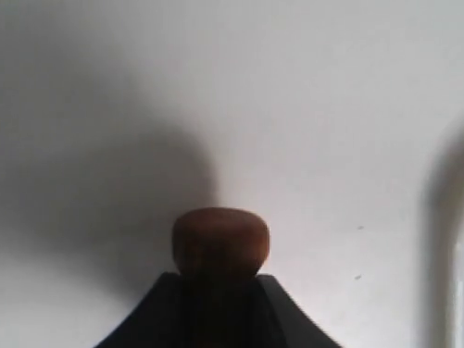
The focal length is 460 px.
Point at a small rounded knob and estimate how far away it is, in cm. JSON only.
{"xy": [220, 238], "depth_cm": 10.6}
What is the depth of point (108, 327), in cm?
13.2
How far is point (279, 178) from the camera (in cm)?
13.4
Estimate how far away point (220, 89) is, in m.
0.123
